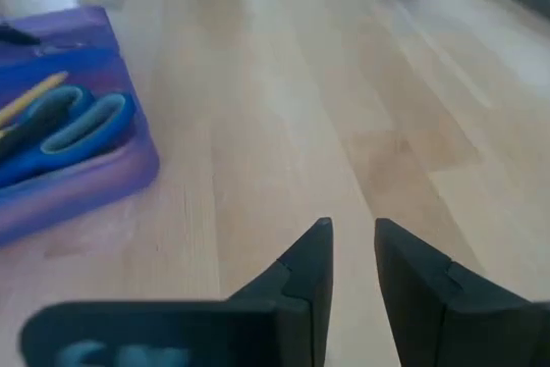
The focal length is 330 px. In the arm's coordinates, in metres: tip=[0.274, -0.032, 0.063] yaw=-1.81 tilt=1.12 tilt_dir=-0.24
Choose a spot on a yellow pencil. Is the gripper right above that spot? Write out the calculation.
Yellow pencil: at (54, 81)
Going straight down, the gripper lands at: (346, 326)
Offset right in the image ≈ -0.207 m
Offset up in the image ≈ 0.157 m
Image right, in the arm's axes = (cos(yaw), sin(yaw)) = (cos(-1.81), sin(-1.81)) = (-0.237, -0.972)
Image up, in the arm's axes = (-sin(yaw), cos(yaw)) = (0.972, -0.237)
Move = offset right * image right + offset up * image up = -0.207 * (-0.237, -0.972) + 0.157 * (0.972, -0.237) = (0.202, 0.164) m
New position = tip + move = (0.274, -0.032) + (0.202, 0.164) = (0.476, 0.132) m
Distance to move = sqrt(0.202^2 + 0.164^2) = 0.260 m
Lined up (within 0.02 m)? 0.260 >= 0.02, so no
